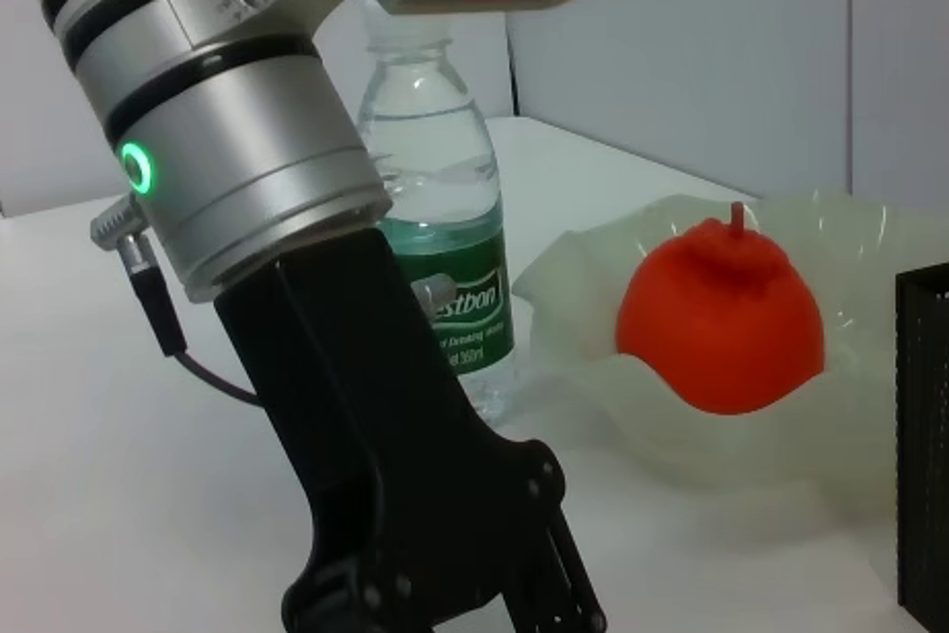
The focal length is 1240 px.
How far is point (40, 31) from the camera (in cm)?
87.2
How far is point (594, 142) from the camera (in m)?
0.946
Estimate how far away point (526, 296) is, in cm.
51.6
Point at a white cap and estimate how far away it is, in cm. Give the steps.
Pixel: (391, 33)
Endpoints: (364, 19), (445, 43)
Size in the image = sqrt((445 - 364)**2 + (43 - 19)**2) = 84 px
True size ~ 3.2 cm
Depth = focal length * true size / size in the image = 1240 * 3.2 / 84 = 47.2 cm
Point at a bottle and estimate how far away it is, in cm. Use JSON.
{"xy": [420, 116], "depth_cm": 48.4}
